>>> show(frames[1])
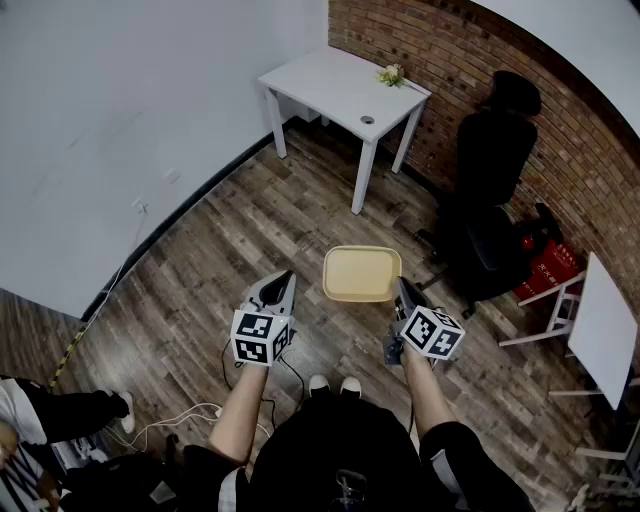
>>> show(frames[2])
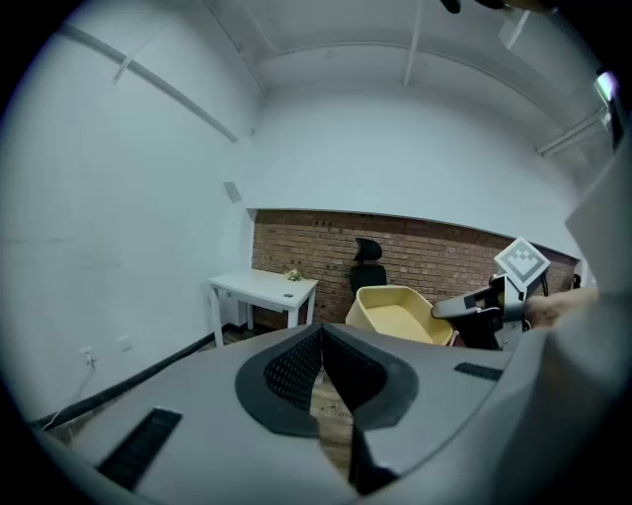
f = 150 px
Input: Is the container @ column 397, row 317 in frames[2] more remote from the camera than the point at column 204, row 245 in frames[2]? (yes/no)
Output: no
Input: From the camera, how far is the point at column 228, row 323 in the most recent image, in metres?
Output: around 1.48 meters
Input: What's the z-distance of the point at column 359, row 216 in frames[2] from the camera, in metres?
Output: around 1.36 meters
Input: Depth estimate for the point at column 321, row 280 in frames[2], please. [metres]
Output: around 1.45 meters
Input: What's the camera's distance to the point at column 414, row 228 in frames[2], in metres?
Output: around 1.24 meters
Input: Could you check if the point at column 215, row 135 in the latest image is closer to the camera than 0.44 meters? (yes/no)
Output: no
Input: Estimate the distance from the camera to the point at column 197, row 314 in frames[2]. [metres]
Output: around 1.11 meters
